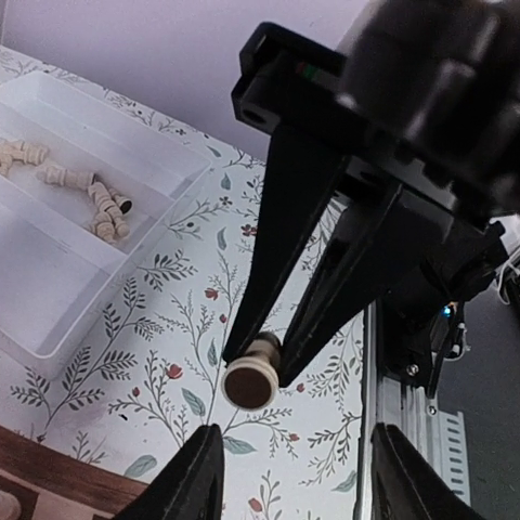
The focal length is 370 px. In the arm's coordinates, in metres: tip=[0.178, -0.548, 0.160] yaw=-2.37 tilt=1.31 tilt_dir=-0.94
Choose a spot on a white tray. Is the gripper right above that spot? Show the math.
White tray: at (36, 278)
Spot straight below the gripper: (183, 502)
Gap right in the image ≈ -0.142 m
Gap up in the image ≈ 0.122 m
Image right, in the arm's axes = (cos(yaw), sin(yaw)) = (cos(-2.37), sin(-2.37)) = (-0.717, -0.697)
Image up, in the arm's axes = (-sin(yaw), cos(yaw)) = (0.697, -0.717)
Move = gap right × image right + gap up × image up = -0.142 × (-0.717, -0.697) + 0.122 × (0.697, -0.717) = (0.187, 0.011) m
Target = tip + move = (0.178, -0.548) + (0.187, 0.011) = (0.365, -0.537) m
Length of the move = √(0.187² + 0.011²) = 0.187 m
Lined up (within 0.02 m)? 0.187 ≥ 0.02, so no
